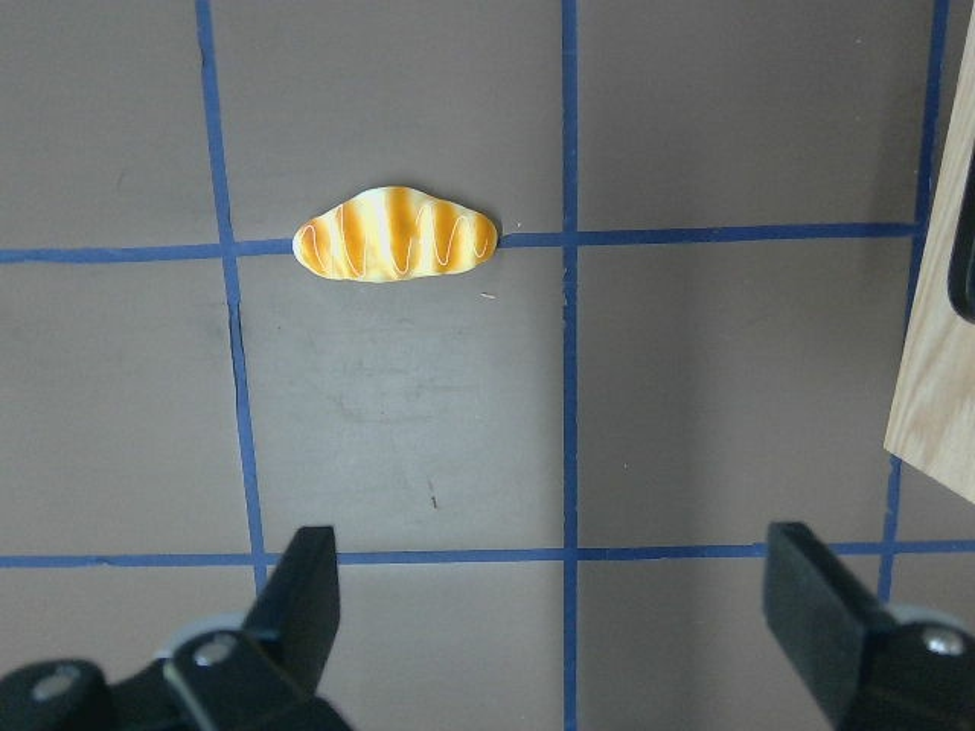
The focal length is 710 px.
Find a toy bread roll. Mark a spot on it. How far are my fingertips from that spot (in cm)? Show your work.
Where the fingertips would meet: at (551, 536), depth ~ 15.9 cm
Toy bread roll: at (398, 238), depth ~ 46.9 cm
Ahead = object depth - fingertip depth = 46.9 - 15.9 = 31.0 cm
Right of the fingertips ~ -7.8 cm
Down from the fingertips ~ -12.1 cm
Distance = sqrt(ahead**2 + right**2 + down**2) = sqrt(31.0**2 + (-7.8)**2 + (-12.1)**2) = 34.2 cm
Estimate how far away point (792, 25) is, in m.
0.46
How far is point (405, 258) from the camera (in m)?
0.47
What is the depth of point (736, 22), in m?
0.46
